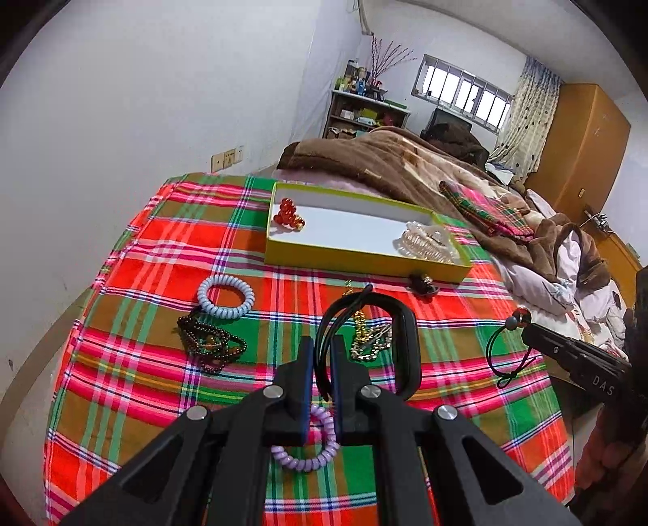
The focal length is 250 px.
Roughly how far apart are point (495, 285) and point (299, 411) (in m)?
0.398

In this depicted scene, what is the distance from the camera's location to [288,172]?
53.0 cm

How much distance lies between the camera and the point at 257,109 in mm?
1094

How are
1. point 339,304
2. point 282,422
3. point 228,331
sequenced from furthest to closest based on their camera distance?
point 228,331 > point 339,304 > point 282,422

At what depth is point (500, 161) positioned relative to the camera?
1846 mm

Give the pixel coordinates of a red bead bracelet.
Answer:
[288,215]

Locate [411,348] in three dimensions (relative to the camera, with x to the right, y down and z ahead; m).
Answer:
(0.045, 0.034, 0.113)

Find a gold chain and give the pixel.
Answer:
[369,336]

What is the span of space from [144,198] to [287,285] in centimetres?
84.2

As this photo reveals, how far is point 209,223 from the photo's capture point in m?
0.296

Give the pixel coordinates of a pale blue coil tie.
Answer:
[226, 295]

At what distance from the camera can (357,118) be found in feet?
6.486

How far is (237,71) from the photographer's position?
79.5 centimetres

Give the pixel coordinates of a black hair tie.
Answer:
(423,283)

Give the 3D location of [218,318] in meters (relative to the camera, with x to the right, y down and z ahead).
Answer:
(-0.089, 0.035, 0.204)

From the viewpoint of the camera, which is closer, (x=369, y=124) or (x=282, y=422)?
(x=282, y=422)

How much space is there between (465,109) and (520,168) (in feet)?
2.750

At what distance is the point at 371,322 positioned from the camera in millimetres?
239

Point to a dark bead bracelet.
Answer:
(211, 344)

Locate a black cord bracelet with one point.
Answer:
(506, 356)

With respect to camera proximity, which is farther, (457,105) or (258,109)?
(457,105)

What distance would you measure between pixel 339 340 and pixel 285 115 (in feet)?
5.571

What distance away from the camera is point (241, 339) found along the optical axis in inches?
7.62
